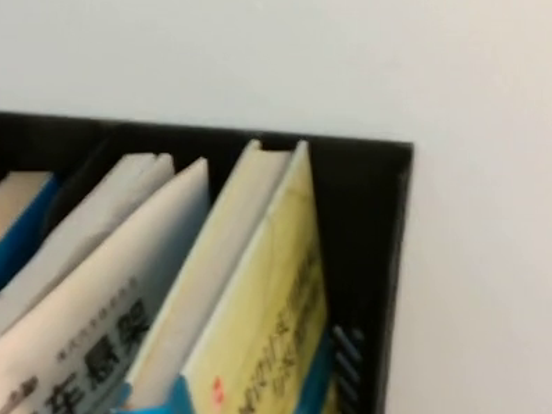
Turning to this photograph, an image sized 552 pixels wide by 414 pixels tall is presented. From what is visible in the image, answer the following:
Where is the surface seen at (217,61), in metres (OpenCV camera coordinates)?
(-0.031, -0.076, 0.447)

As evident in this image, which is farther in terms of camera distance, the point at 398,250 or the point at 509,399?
the point at 509,399

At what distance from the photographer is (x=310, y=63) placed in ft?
1.430

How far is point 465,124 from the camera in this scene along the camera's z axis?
43.7cm

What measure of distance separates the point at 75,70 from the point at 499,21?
22.2 cm

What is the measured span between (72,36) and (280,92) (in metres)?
0.115

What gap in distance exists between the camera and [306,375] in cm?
45.3

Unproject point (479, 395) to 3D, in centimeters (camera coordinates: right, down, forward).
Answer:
(13.2, 12.3, 55.0)

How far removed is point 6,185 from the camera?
1.565ft

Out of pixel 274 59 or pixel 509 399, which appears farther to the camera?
pixel 509 399

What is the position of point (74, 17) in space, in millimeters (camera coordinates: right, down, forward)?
(-106, -100, 449)

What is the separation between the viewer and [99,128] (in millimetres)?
468

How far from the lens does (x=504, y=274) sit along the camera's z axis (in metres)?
0.488

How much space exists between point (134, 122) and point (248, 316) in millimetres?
157

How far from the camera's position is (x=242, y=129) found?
0.455m

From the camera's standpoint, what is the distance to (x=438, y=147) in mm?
448

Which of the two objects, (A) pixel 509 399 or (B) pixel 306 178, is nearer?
(B) pixel 306 178

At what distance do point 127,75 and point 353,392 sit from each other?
242mm

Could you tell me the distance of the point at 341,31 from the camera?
1.388 ft

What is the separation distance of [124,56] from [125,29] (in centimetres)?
1.5

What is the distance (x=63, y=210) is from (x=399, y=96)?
0.594 feet
